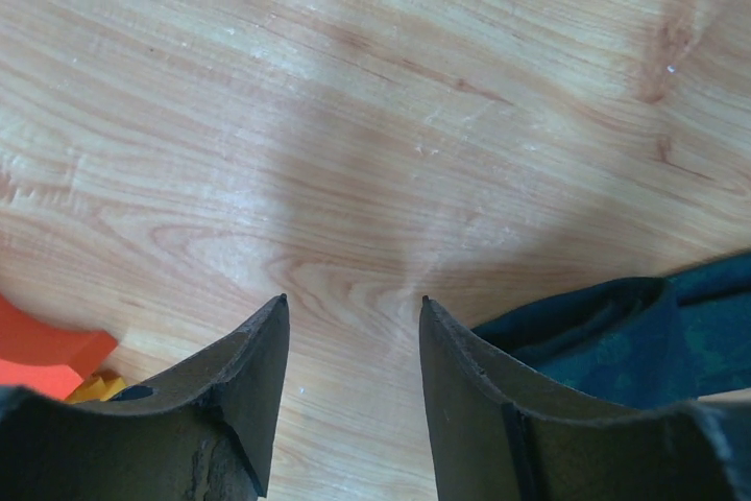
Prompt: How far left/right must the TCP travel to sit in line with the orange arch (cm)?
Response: left by 11.3

